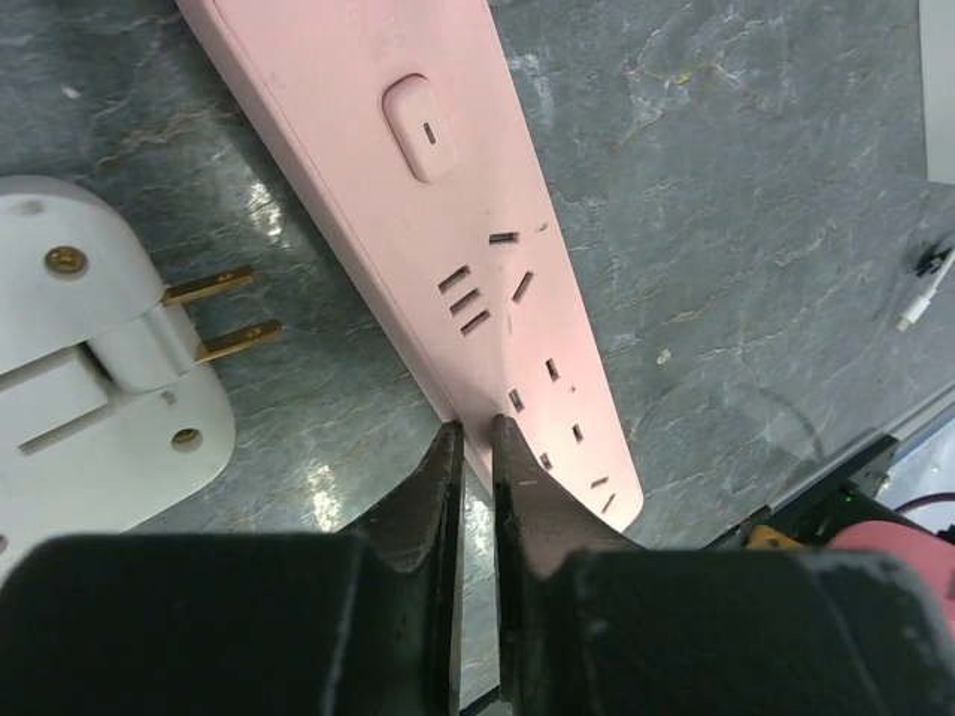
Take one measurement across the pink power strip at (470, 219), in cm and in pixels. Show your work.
Physical size ~ 4.6 cm
Opposite edges: (361, 290), (540, 175)
Apparent size = sqrt((540 - 361)**2 + (290 - 175)**2) = 213 px
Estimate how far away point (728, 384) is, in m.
0.274
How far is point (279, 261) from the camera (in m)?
0.127
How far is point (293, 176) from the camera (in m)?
0.100
